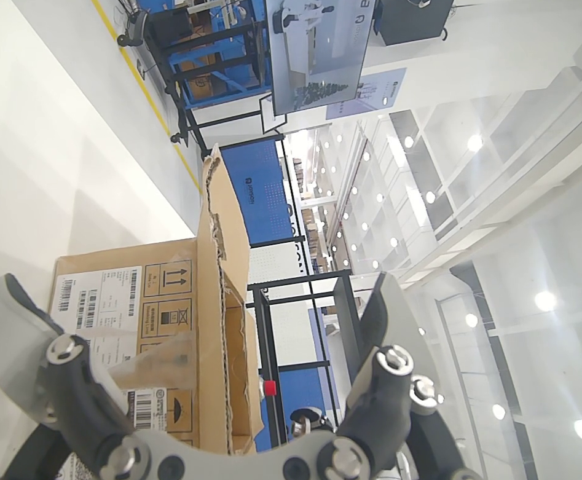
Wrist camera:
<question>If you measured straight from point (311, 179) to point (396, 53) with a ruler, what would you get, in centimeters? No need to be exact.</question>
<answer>Approx. 258 centimeters</answer>
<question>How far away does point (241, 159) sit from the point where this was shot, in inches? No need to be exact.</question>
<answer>Approx. 153 inches</answer>
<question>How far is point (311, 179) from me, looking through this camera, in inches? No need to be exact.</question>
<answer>Approx. 225 inches</answer>
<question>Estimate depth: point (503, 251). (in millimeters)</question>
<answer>Approx. 4857 millimeters</answer>
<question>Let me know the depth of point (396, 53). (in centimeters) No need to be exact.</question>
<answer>Approx. 338 centimeters</answer>
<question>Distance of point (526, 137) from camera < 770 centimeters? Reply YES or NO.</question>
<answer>YES</answer>
